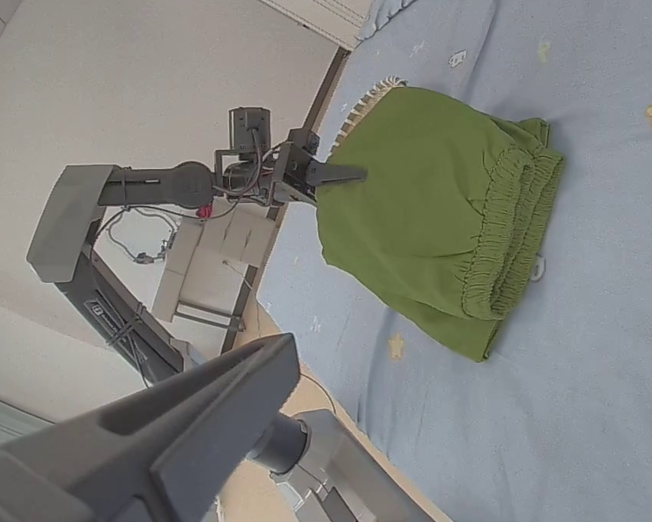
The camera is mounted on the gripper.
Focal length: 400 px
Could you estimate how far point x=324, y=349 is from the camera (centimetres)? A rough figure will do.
About 78 centimetres from the camera.

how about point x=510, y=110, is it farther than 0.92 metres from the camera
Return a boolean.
False

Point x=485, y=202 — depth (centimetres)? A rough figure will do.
Point x=485, y=202 sits about 36 centimetres away.

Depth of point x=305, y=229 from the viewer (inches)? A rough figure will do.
Estimated at 43 inches.

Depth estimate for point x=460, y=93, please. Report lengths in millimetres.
About 556 millimetres.

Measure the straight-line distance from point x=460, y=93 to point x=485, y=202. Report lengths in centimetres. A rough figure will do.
Roughly 29 centimetres in a straight line.

